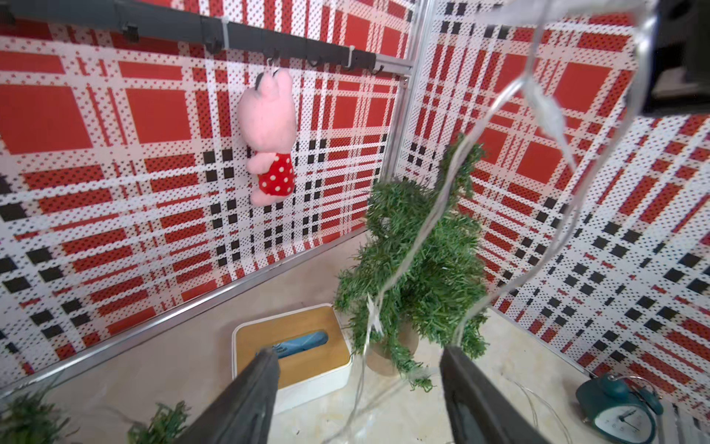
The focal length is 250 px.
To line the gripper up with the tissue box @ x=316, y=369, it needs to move 0.065 meters to the left.
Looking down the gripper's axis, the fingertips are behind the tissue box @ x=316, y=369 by 0.184 meters.
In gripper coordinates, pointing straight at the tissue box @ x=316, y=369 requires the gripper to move down.
